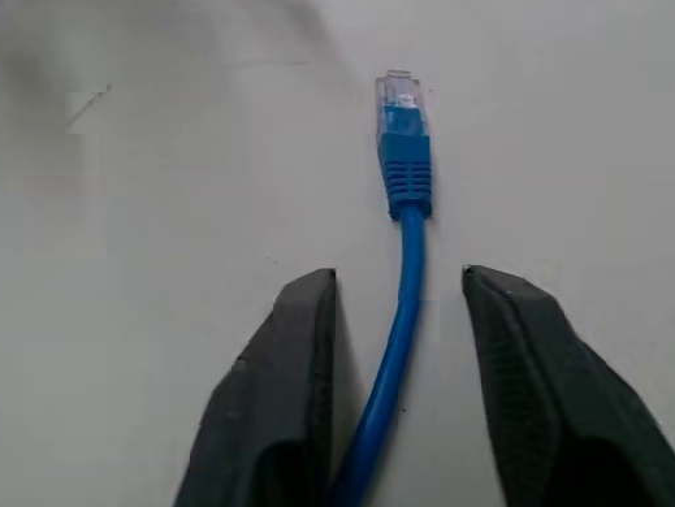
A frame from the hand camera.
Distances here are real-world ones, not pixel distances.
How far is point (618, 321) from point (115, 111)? About 134 mm, straight-line.
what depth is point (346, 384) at Roughly 93 mm from the viewpoint.
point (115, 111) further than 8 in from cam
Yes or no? no
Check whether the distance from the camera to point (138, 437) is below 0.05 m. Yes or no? no
